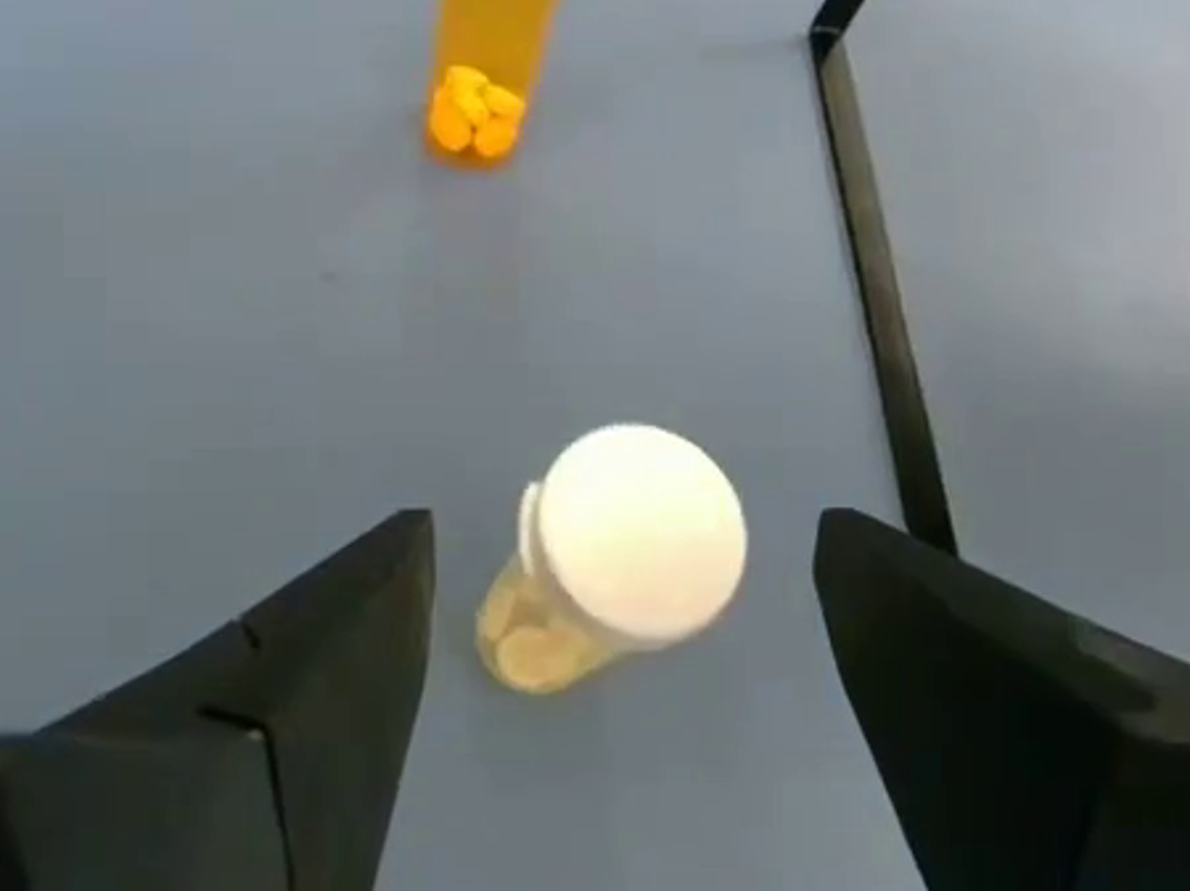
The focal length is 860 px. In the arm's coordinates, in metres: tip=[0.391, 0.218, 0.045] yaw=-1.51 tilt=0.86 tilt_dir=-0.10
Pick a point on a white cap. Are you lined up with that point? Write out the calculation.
White cap: at (612, 561)
Going straight down, the gripper lands at: (652, 555)
Error right in the image ≈ -0.007 m
Error up in the image ≈ -0.004 m
Image right, in the arm's axes = (cos(yaw), sin(yaw)) = (cos(-1.51), sin(-1.51)) = (0.061, -0.998)
Image up, in the arm's axes = (-sin(yaw), cos(yaw)) = (0.998, 0.061)
Move = error right * image right + error up * image up = -0.007 * (0.061, -0.998) + (-0.004) * (0.998, 0.061) = (-0.004, 0.007) m
Goal = tip + move = (0.391, 0.218) + (-0.004, 0.007) = (0.387, 0.225) m
Length of the move = sqrt((-0.004)^2 + 0.007^2) = 0.008 m
Lined up (within 0.02 m)? 0.008 < 0.02, so yes
